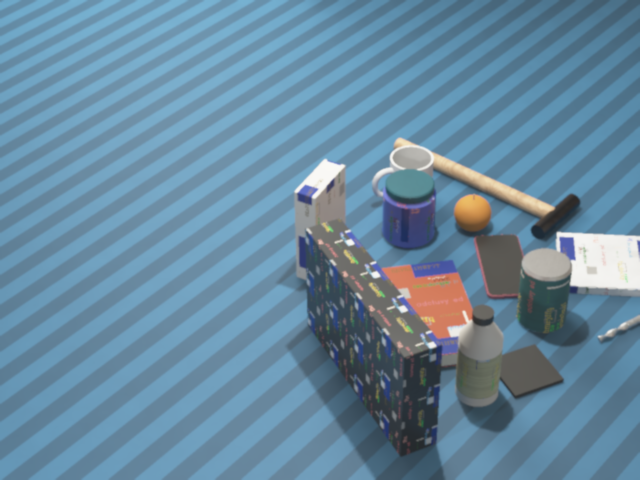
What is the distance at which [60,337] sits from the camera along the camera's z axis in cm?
201.8

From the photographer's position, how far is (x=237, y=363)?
6.462ft

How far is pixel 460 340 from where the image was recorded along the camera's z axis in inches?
72.70

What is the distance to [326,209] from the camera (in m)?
2.052

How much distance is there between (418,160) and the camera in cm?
226.6

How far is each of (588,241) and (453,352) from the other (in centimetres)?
35.7

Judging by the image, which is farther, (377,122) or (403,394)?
(377,122)

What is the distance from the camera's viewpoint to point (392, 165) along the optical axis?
221.9 cm

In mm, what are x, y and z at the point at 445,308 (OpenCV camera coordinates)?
(189, 103, 2020)

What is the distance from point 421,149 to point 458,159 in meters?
0.137

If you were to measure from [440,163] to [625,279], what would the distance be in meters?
0.404

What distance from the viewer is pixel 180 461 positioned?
1.822m

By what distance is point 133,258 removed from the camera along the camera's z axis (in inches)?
85.10

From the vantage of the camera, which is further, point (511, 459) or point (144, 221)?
point (144, 221)

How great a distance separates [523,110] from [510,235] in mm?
386

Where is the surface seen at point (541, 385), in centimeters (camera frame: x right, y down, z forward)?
(31.7, 20.8, 191.7)

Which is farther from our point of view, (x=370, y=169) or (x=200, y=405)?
(x=370, y=169)

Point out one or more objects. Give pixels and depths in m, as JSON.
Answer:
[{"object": "can", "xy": [544, 290], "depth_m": 1.955}, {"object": "hammer", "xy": [507, 194], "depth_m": 2.248}]
